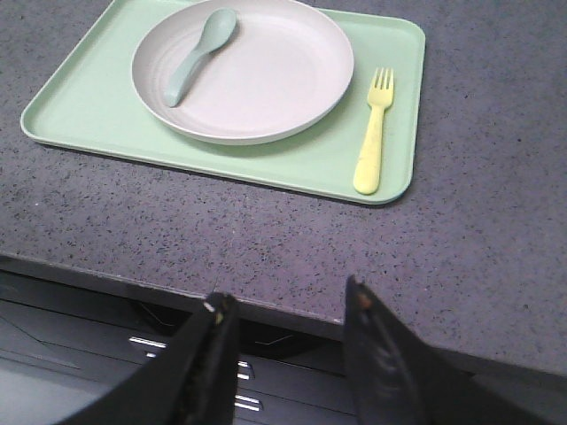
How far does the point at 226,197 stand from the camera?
384mm

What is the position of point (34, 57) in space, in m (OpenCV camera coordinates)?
(-0.280, -0.164, 0.500)

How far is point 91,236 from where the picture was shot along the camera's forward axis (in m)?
0.36

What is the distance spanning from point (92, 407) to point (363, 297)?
62 mm

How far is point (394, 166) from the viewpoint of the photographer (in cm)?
39.6

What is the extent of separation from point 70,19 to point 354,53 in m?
0.35

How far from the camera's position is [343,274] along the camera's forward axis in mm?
340

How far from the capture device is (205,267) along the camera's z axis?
0.35 m

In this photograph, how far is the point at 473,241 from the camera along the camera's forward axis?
35.4 centimetres

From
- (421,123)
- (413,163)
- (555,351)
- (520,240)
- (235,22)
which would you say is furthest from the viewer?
(235,22)

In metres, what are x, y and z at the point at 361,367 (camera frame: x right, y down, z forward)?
(0.017, 0.035, 0.092)

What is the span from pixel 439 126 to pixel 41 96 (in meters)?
0.40

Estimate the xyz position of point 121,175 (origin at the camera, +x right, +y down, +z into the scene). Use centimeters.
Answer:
(-14.5, -2.4, 40.1)

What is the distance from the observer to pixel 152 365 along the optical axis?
78 millimetres

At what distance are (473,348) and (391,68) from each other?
11.72 inches

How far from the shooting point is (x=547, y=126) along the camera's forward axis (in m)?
0.42

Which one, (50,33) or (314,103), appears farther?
(50,33)

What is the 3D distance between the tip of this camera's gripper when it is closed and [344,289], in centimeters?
22.3

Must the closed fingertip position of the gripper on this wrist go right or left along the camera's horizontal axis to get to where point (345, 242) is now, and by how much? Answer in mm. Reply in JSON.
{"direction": "right", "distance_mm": 50}

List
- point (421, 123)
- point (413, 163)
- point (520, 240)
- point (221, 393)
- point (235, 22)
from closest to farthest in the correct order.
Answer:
point (221, 393)
point (520, 240)
point (413, 163)
point (421, 123)
point (235, 22)

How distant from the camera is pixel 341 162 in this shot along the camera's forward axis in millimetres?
401

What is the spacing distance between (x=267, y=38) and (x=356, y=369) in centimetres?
46.8

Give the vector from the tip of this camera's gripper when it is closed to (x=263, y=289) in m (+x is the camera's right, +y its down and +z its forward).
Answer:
(-0.016, 0.035, 0.218)

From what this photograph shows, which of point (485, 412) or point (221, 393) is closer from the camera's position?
point (485, 412)

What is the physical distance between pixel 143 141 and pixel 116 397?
0.38 metres

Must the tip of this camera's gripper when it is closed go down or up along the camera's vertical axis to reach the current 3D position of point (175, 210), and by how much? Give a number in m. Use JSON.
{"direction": "up", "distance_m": 0.025}

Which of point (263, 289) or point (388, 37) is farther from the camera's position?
point (388, 37)
